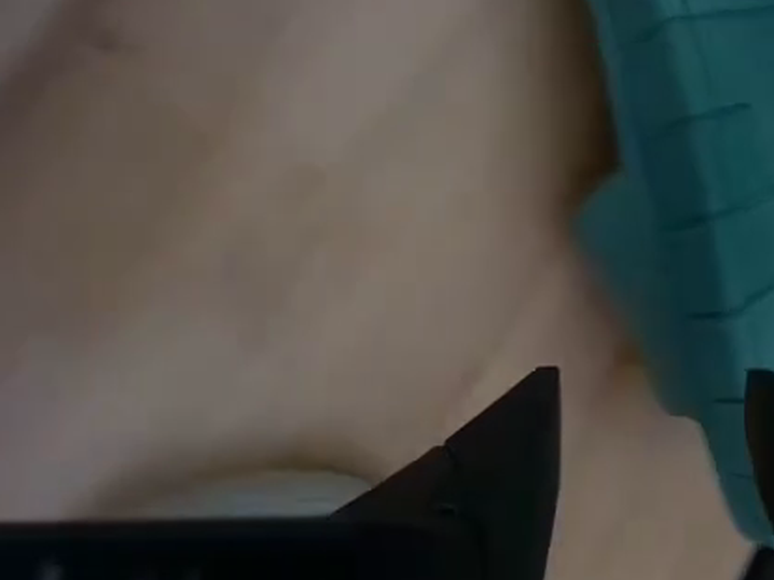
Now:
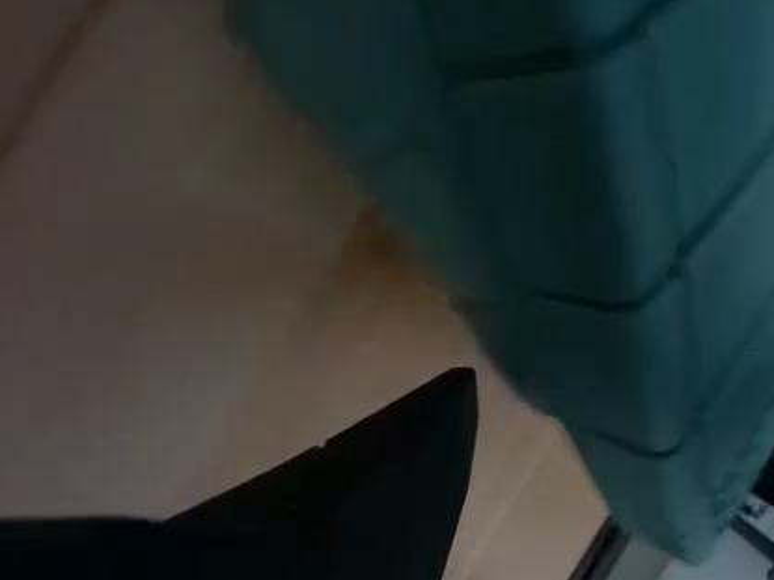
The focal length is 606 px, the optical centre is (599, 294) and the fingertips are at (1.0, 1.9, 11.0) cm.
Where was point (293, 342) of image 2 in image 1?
[588, 418]
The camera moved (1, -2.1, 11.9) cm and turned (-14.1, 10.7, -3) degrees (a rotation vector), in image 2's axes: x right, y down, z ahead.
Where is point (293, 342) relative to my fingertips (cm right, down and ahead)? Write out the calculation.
In image 1: (588, 418)
Lens distortion: small
Without the rotation = (588, 418) rotated by (14.1, -10.7, 3) degrees = (471, 264)
Disparity in x = 471 − 293 = 178 px
Pixels from centre = 471 − 599 = -128 px
Depth = (focal length × move right − pixels from centre × move ahead) / disparity = (606 × 1 − (-128) × 11.9) / 178 = (606 − (-1523.2)) / 178 = 2129.2 / 178 = 12.0 cm
Right of the camera = (x − centre x) × depth / focal length = (293 − 599) × 12.0 / 606 = -6.1 cm
Down from the camera = (y − centre y) × depth / focal length = (342 − 294) × 12.0 / 606 = 1.0 cm
From the fingertips = (right, down, depth) − fingertips = (-6.1, 1.0, 12.0) − (1.0, 1.9, 11.0) = (-7.1, -0.9, 1.0) cm
Would the fingertips close on that exact spot? no
